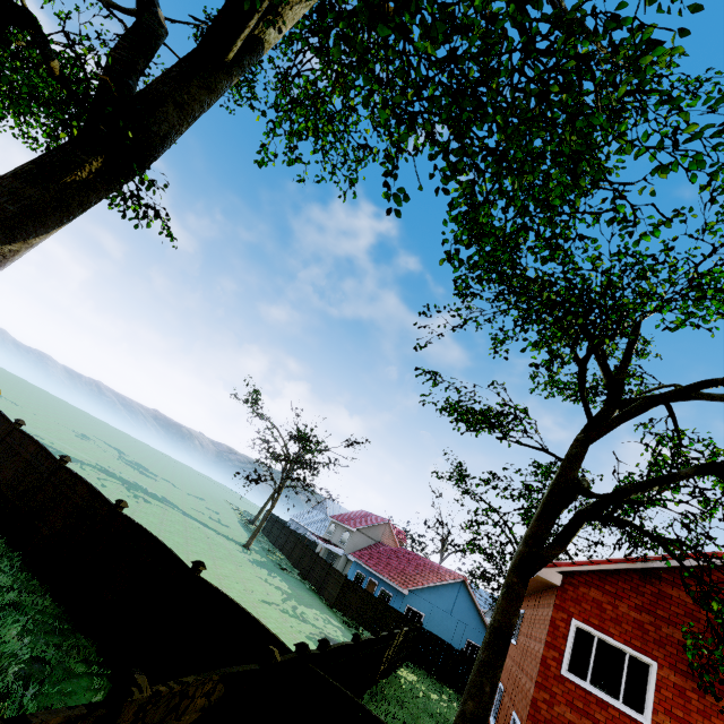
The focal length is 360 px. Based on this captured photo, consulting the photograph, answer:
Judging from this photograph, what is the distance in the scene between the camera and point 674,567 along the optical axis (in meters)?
10.5

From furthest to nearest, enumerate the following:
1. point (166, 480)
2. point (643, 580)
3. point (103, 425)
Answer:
1. point (103, 425)
2. point (166, 480)
3. point (643, 580)

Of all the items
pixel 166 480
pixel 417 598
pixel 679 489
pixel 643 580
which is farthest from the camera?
pixel 166 480

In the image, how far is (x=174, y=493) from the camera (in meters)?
41.4

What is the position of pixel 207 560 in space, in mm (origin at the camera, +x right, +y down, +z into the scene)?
(-8938, 11491, 20953)

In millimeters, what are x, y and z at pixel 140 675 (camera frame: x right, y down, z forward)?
(-2210, 3137, 3617)

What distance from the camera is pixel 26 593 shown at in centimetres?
866

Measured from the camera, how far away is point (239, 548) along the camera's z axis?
1219 inches

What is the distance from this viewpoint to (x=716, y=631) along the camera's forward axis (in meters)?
8.27

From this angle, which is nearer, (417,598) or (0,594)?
(0,594)

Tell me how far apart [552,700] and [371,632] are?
20414 mm

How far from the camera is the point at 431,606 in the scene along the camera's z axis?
30.3m

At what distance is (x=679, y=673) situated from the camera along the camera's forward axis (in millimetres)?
9305

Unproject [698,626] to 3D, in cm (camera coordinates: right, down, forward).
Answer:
(902, 708, 970)

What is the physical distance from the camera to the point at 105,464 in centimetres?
3381

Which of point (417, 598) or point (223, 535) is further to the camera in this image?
point (223, 535)

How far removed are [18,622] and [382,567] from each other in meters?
31.1

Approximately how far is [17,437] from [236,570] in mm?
14968

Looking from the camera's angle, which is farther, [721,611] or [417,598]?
[417,598]

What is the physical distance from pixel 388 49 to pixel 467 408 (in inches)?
484

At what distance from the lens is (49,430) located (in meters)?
34.4

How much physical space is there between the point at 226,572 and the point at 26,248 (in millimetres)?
21460

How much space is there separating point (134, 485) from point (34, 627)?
26.0 metres
